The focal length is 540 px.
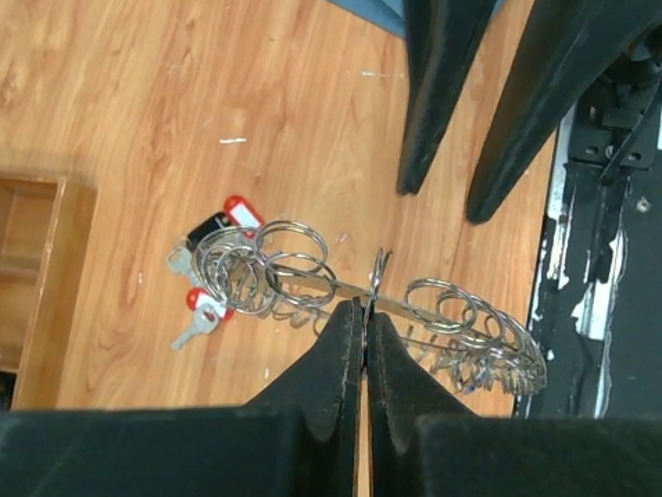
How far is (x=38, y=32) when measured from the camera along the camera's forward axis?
1.939 ft

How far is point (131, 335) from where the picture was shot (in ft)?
1.685

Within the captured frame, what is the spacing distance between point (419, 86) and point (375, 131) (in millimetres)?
386

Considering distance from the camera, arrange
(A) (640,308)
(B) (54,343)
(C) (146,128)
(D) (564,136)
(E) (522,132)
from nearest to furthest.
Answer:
(E) (522,132) → (A) (640,308) → (D) (564,136) → (B) (54,343) → (C) (146,128)

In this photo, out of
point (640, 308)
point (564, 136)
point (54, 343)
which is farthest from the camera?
point (54, 343)

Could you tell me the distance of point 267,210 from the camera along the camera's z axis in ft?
1.664

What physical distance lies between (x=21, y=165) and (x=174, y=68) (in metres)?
0.185

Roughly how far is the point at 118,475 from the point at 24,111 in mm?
643

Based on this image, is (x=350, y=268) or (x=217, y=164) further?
(x=217, y=164)

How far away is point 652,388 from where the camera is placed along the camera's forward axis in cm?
41.7

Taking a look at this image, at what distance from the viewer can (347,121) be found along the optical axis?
0.507 metres

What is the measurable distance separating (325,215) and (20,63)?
1.231ft

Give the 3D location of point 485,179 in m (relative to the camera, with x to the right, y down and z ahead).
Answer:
(0.037, -0.017, 0.129)

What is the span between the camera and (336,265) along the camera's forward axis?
48.7cm

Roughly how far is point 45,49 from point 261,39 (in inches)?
9.34

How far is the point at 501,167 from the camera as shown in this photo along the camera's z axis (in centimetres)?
12.4

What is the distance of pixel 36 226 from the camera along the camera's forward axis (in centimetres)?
54.8

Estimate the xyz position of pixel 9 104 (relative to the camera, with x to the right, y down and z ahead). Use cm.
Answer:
(-33.5, -15.0, 58.3)

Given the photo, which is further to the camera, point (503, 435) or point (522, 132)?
point (522, 132)

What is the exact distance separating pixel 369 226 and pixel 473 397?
171 millimetres

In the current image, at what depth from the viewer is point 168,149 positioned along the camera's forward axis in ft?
1.764

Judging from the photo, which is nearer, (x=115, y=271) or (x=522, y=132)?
(x=522, y=132)

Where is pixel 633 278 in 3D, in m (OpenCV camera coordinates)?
(0.252, 0.025, 0.434)
